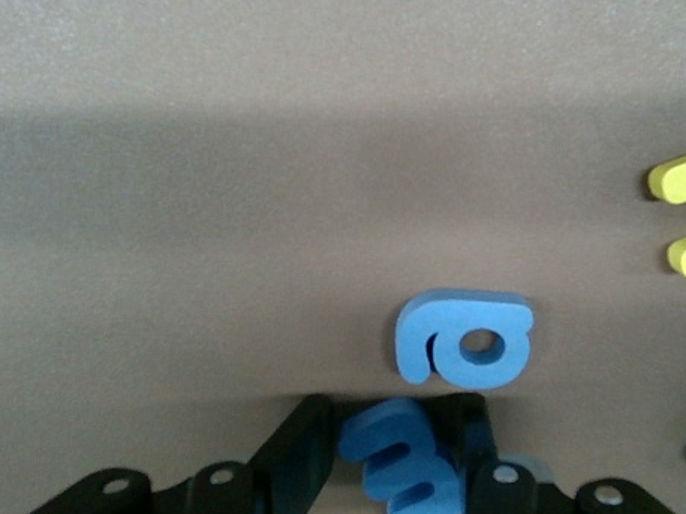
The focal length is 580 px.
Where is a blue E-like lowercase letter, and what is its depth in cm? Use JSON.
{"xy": [412, 468], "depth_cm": 14.8}
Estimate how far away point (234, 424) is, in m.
0.15
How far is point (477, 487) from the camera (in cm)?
11.3
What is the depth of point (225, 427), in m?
0.15
